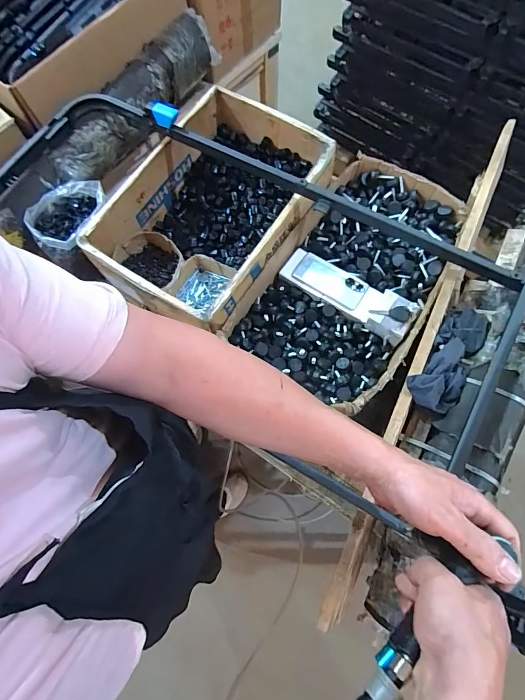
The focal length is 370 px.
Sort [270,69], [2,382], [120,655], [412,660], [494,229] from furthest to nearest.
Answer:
[494,229] → [270,69] → [120,655] → [412,660] → [2,382]

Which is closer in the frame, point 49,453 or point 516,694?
point 49,453

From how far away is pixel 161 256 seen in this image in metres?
0.915

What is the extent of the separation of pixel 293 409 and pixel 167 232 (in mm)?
729

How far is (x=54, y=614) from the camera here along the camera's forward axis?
257mm

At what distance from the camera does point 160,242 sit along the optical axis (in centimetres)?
87.8

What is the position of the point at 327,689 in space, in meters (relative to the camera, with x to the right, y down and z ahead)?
(0.204, 1.061, 1.150)

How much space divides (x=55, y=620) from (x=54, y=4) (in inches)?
48.52

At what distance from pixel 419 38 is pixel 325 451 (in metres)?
1.485

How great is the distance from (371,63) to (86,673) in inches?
71.64

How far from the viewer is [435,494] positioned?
353mm

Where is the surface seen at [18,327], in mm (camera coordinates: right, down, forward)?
(-186, -17, 280)

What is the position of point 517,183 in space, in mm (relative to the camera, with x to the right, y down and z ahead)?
(936, -610, 1348)

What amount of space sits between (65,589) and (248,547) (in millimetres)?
1225

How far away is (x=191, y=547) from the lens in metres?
0.531

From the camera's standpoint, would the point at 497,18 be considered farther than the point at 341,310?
Yes

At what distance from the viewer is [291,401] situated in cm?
38.5

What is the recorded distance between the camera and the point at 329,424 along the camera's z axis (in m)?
0.383

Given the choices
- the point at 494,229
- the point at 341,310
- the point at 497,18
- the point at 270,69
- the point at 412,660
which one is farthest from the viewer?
the point at 494,229

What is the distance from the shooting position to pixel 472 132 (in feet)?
4.374

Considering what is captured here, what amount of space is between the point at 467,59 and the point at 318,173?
0.810m

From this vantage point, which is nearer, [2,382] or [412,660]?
[2,382]

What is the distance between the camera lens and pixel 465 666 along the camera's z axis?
0.866 ft
